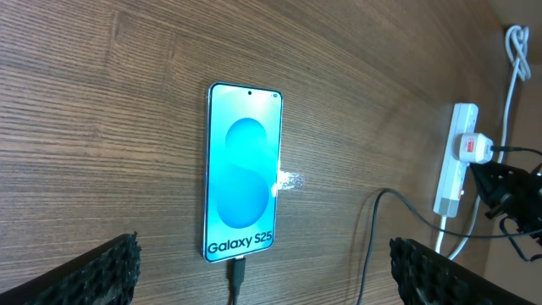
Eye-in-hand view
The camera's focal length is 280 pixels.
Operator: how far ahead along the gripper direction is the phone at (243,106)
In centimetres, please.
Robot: 14.7 centimetres
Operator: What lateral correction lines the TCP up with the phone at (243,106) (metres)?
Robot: Left 0.022 metres
